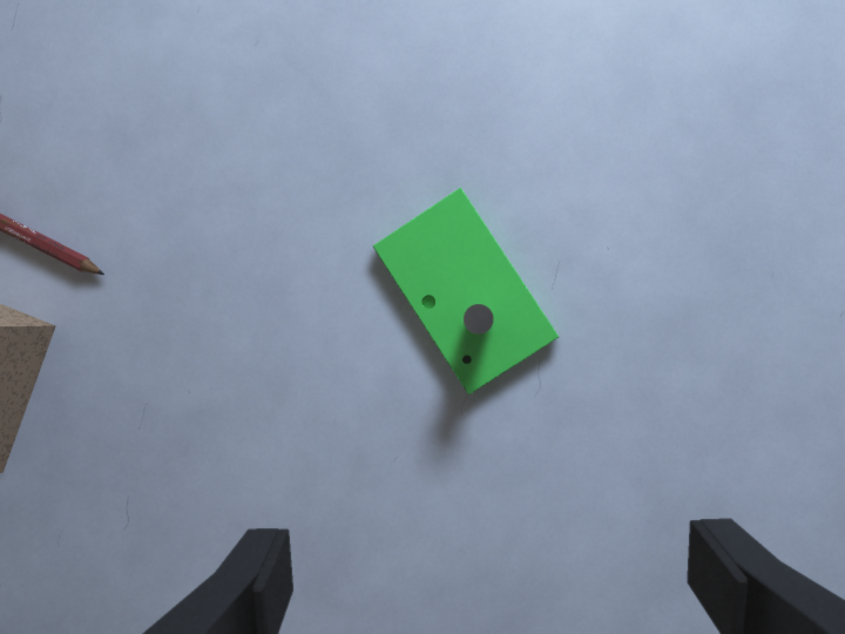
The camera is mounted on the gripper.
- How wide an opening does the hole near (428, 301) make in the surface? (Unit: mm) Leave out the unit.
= 7
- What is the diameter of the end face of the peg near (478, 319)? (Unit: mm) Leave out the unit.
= 13
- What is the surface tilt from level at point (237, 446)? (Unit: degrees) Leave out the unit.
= 0
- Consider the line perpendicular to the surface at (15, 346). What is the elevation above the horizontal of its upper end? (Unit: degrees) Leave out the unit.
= 0
